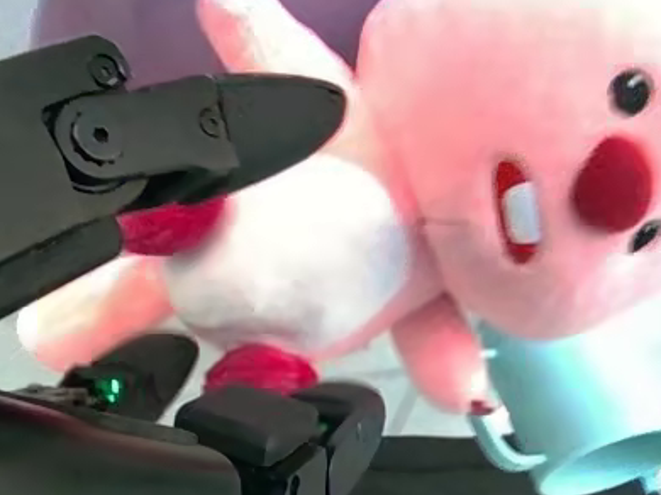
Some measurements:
**Question:** Please report the distance between the lens and the doll @ (x=527, y=121). Tell me briefly.
**Answer:** 162 mm.

**Question:** Please report the distance between the lens and point (x=251, y=87). Tell me briefly.
**Answer:** 107 mm.

**Question:** Please report the distance between the lens and point (x=507, y=61). Tell me briefly.
**Answer:** 163 mm.

**Question:** Please report the distance between the lens and point (x=165, y=483). Tell me briefly.
**Answer:** 72 mm.

**Question:** Please report the distance between the lens and point (x=607, y=426). Tell me briefly.
**Answer:** 309 mm.

**Question:** Please report the distance between the lens and point (x=372, y=482). Tell me briefly.
**Answer:** 812 mm.

